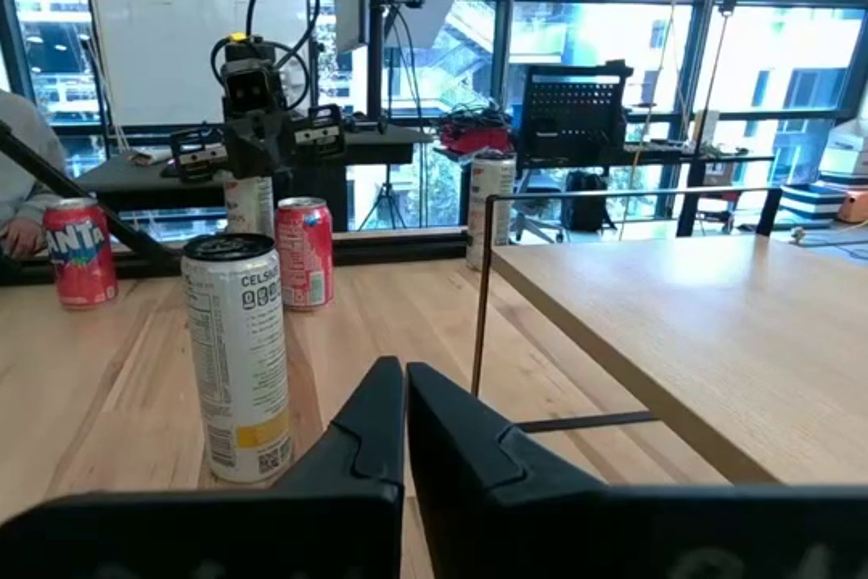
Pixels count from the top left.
1. Determine the length of the red can near 74,219.
1. 2.9 centimetres
2. 12.4 centimetres
3. 1.4 centimetres
4. 6.0 centimetres
2
2. How far away does the red can near 74,219 sit from the point where this was shot?
1. 127.9 centimetres
2. 38.7 centimetres
3. 57.7 centimetres
4. 85.9 centimetres
3
3. For this image, determine the depth of the silver canned beverage near 232,262.
1. 105.0 centimetres
2. 54.8 centimetres
3. 201.0 centimetres
4. 28.6 centimetres
4
4. Judging from the image, how far is the silver canned beverage near 232,262 from the red can near 74,219?
1. 21.9 centimetres
2. 12.3 centimetres
3. 38.9 centimetres
3
